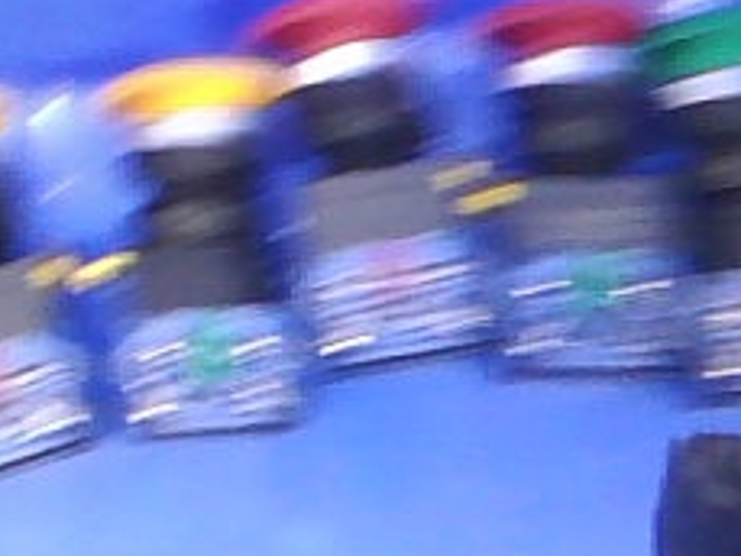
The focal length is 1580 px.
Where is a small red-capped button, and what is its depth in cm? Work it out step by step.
Pixel: (554, 21)
Endpoints: (484, 33), (641, 11)
Span in the image = sqrt((641 - 484)^2 + (33 - 11)^2) = 159 px
True span ≈ 3.1 cm
Distance = focal length * true span / span in the image = 1580 * 3.1 / 159 = 30.8 cm
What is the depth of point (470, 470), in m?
0.327
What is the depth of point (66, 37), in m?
0.355
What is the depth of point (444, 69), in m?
0.345
